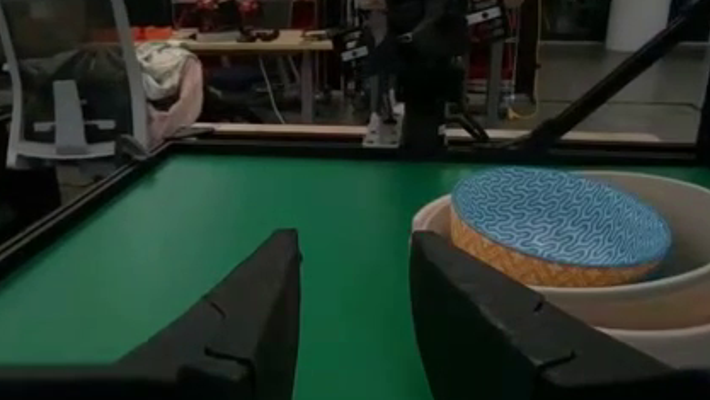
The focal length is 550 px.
From the viewpoint of this photo, pixel (143, 48) is 2.130 metres away.
Between pixel (126, 160) and pixel (263, 113), the one that comes first in depth is pixel (126, 160).
Given pixel (462, 16) and pixel (188, 96), the farther one from the lens is pixel (188, 96).
From where the picture was taken, pixel (125, 235) is about 0.565 metres away.
The estimated depth of pixel (373, 303) from the camera is 0.449 metres.
The estimated distance from pixel (263, 113) to pixel (188, 96) is 1.277 metres.
